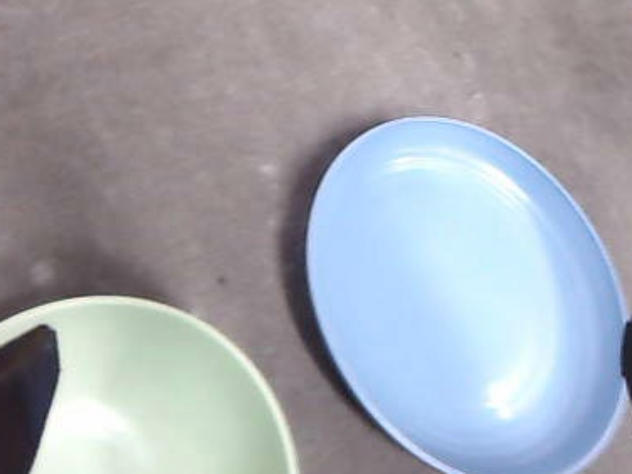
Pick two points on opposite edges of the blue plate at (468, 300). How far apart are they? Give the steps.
Actual span ≈ 19.7 cm
Edge pixels: (365, 135), (573, 473)
Span in the image = sqrt((573 - 365)^2 + (473 - 135)^2) = 397 px
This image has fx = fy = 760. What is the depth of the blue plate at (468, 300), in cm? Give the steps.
Distance from the camera = focal length * actual span / span in the image = 760 * 19.7 / 397 = 37.7 cm
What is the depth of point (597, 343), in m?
0.43
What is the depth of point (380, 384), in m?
0.37
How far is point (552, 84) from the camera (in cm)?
55.1
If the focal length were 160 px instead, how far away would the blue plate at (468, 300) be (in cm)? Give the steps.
Distance from the camera = focal length * actual span / span in the image = 160 * 19.7 / 397 = 7.9 cm
